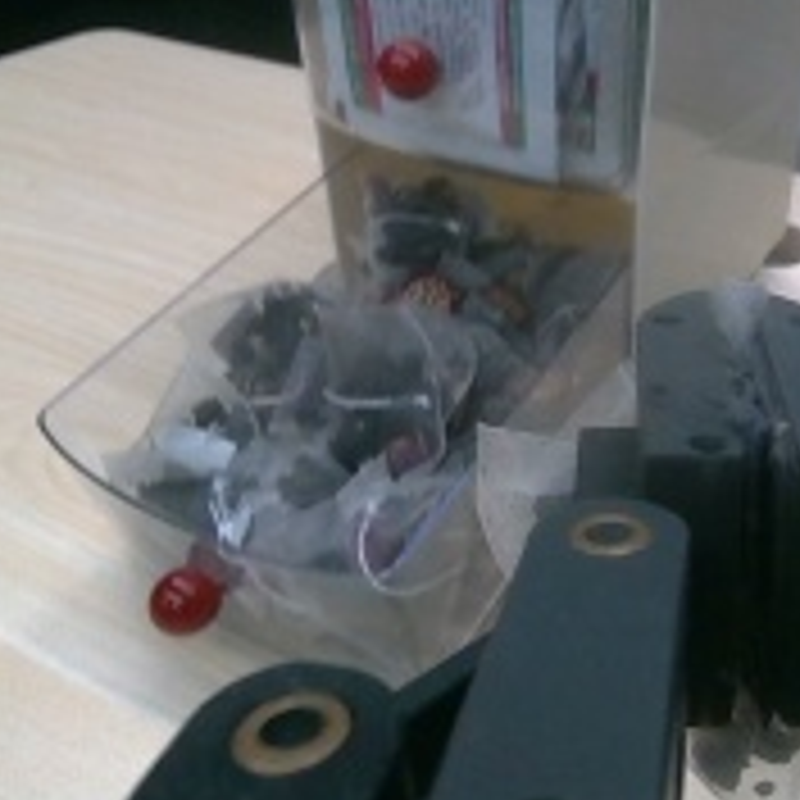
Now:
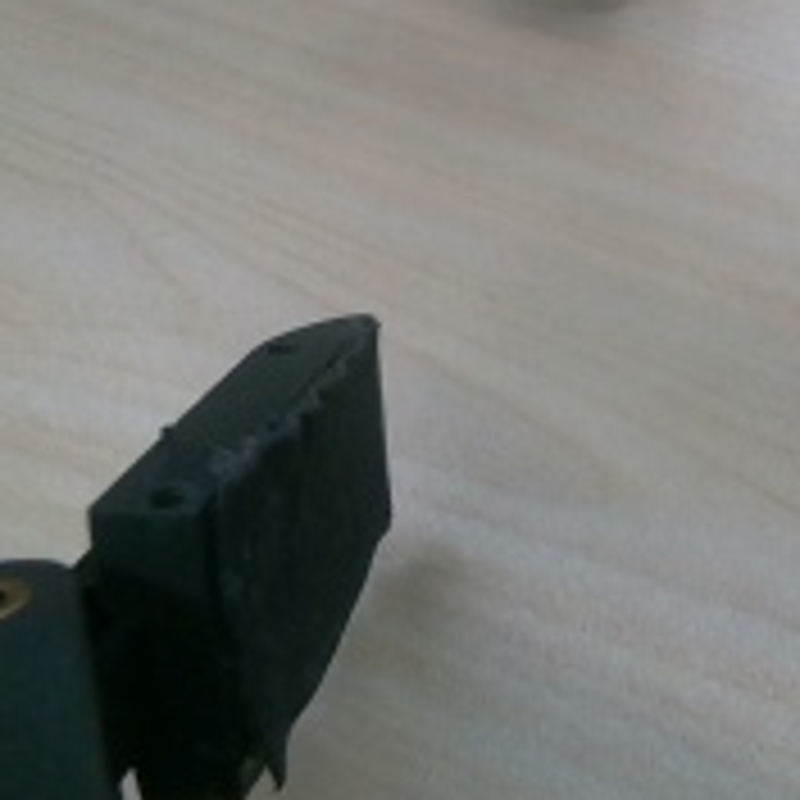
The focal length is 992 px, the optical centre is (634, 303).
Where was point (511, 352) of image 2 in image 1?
out of view
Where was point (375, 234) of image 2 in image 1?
out of view
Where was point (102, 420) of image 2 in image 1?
out of view
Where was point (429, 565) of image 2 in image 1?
out of view
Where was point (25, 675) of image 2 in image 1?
on the gripper
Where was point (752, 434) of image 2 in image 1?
out of view
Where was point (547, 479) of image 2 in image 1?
out of view
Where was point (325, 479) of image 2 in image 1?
on the gripper
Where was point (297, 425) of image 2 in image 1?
on the gripper
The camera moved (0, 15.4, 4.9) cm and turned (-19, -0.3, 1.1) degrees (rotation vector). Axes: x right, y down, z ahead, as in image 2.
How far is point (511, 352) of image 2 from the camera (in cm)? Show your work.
Match in image 1: out of view, so can't triangulate
Depth by eye ≈ 12.7 cm
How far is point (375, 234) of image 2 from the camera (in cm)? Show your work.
Match in image 1: out of view, so can't triangulate
Depth by eye ≈ 13.9 cm
